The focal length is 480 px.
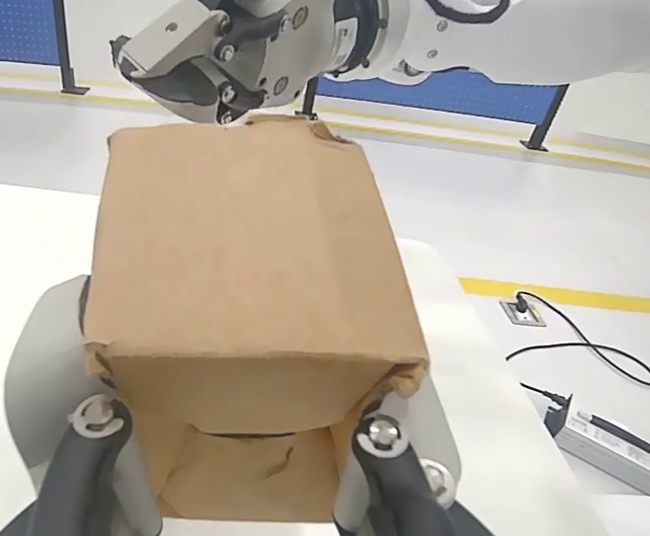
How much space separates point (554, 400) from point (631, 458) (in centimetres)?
22.4

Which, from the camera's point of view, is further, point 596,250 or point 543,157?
point 543,157

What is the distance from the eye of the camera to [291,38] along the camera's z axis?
260 millimetres

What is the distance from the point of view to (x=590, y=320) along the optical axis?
5.695 ft

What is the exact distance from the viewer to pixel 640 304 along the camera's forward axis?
1.881 meters

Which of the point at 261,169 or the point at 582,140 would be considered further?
the point at 582,140

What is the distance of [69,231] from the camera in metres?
0.464

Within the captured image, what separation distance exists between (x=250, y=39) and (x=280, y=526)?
0.268 metres

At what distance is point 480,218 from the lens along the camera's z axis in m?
2.284

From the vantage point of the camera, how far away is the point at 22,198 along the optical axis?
1.617 ft

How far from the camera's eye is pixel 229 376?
94mm

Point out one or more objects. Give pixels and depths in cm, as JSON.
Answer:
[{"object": "carton", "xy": [245, 256], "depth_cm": 10.5}]

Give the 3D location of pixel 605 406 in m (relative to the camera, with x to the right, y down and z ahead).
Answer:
(0.770, 0.382, 1.374)

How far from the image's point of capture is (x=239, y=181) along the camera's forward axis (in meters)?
0.120

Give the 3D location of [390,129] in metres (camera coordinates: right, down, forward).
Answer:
(0.397, -0.850, 3.127)

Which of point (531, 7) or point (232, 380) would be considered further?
point (531, 7)

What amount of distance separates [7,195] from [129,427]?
1.744 ft

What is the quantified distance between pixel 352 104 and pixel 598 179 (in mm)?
1476
